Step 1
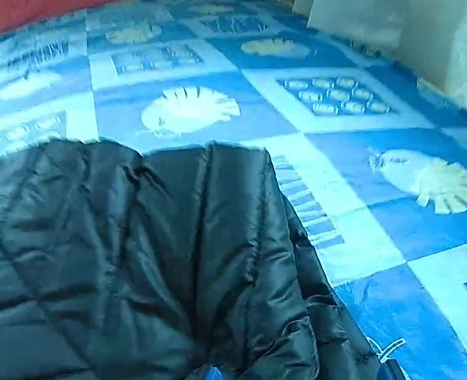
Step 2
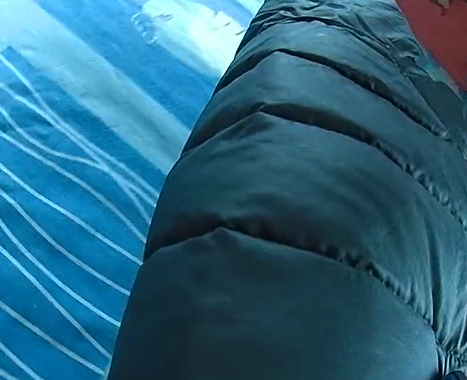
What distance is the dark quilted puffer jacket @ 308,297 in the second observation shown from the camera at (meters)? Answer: Depth: 0.078 meters.
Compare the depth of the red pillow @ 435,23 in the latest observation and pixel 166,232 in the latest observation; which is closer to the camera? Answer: Pixel 166,232 in the latest observation is closer to the camera.
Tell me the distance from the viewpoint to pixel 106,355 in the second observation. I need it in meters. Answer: About 0.143 meters.
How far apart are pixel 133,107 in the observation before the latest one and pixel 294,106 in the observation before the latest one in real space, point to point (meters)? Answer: I'd say 0.233 meters.
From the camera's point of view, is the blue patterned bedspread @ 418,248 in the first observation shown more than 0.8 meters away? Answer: No.
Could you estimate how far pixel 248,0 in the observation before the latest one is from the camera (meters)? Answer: It's 1.166 meters away.
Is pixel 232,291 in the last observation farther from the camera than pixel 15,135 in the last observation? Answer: No.
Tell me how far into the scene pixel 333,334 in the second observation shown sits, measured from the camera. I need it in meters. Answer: About 0.074 meters from the camera.
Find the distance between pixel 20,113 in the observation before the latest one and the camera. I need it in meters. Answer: I'd say 0.538 meters.
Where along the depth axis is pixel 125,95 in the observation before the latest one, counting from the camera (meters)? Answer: Roughly 0.558 meters from the viewpoint.
